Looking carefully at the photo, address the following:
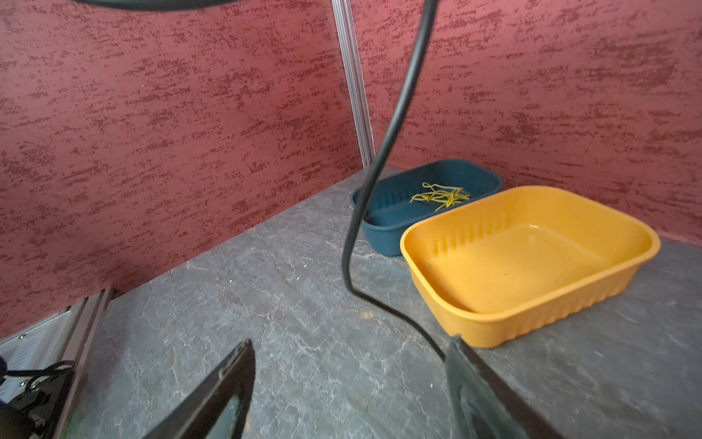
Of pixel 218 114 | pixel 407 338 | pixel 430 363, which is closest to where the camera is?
pixel 430 363

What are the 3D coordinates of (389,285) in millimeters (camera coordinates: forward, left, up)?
(364, -63, -100)

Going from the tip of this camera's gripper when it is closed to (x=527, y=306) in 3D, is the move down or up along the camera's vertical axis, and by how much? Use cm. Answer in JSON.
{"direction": "down", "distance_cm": 2.8}

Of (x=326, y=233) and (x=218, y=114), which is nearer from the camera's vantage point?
(x=326, y=233)

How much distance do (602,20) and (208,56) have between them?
65.3 cm

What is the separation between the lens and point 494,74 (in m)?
0.42

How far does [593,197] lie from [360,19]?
0.60 meters

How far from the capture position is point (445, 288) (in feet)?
1.09

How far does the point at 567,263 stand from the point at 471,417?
342 millimetres

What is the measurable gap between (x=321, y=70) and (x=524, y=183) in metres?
0.55

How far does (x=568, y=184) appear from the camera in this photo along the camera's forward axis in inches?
15.95

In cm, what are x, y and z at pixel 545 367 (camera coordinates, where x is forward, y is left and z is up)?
(23.7, -19.1, -13.9)

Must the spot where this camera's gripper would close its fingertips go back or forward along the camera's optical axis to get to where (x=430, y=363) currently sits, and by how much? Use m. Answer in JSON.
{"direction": "forward", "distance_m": 0.171}

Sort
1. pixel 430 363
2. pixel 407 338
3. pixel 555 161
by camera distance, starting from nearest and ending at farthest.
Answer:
pixel 430 363 → pixel 407 338 → pixel 555 161

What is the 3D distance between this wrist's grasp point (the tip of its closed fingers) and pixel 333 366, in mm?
225

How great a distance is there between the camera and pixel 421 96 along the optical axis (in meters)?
0.57

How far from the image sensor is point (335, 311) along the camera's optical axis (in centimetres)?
34.9

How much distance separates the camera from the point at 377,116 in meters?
0.72

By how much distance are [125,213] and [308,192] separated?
42.4 centimetres

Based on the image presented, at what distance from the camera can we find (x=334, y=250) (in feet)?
1.51

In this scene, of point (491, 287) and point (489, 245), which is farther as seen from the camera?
point (489, 245)

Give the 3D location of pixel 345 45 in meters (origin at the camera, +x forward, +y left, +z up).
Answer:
(0.665, 0.003, 0.421)

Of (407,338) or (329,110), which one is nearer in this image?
(407,338)

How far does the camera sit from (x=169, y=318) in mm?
417

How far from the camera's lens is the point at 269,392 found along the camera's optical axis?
0.28 m

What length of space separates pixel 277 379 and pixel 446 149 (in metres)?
0.53

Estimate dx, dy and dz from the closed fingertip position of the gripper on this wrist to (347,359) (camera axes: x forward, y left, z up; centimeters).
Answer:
(19.4, -0.2, -11.0)
